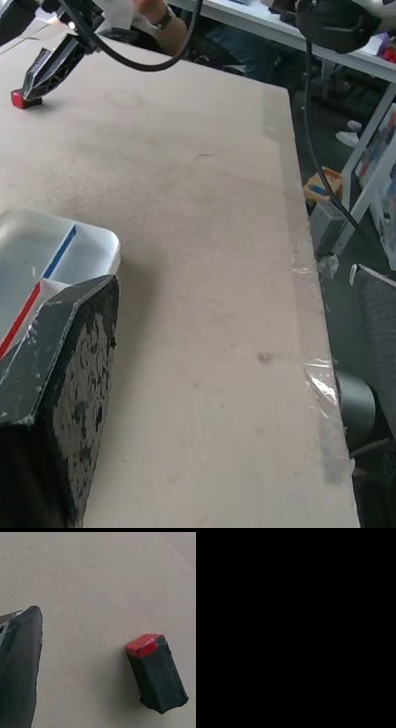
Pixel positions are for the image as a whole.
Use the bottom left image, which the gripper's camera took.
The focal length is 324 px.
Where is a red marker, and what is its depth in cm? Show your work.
Pixel: (156, 670)
Edges: (141, 636), (168, 710)
Size in pixels = √((168 − 141)² + (710 − 636)²) = 79 px
Physical size ≈ 3.4 cm
Depth = focal length × physical size / size in pixels = 324 × 3.4 / 79 = 13.9 cm
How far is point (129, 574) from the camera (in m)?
0.152
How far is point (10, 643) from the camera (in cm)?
7.2
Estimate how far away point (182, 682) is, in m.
0.144
